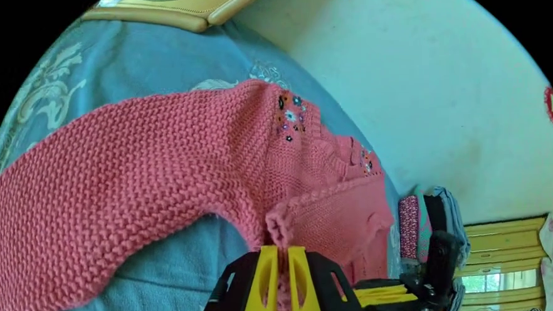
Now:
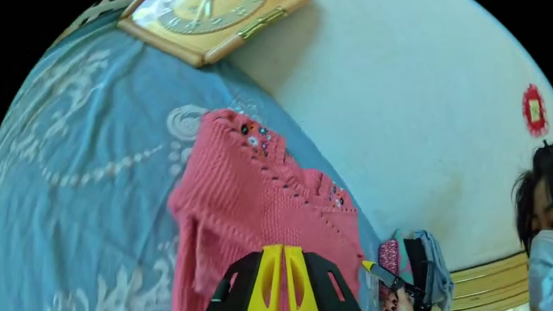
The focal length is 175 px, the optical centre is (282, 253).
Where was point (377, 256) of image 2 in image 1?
[398, 212]
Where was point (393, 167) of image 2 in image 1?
[417, 127]
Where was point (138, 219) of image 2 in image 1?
[200, 248]
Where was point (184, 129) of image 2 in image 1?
hidden
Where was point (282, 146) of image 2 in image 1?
[317, 116]
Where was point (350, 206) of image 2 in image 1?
[378, 169]
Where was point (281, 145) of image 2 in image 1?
[316, 115]
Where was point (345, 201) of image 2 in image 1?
[373, 164]
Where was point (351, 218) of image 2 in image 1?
[380, 182]
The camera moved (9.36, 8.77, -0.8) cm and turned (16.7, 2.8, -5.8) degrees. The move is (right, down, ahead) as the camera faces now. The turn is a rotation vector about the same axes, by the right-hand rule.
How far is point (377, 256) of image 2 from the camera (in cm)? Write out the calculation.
Match in image 1: (398, 212)
Lens distortion: too large to triangulate
Depth ≈ 108.2 cm
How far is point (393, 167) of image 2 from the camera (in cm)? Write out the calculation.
Match in image 1: (417, 127)
Lens distortion: too large to triangulate
Depth ≈ 70.9 cm
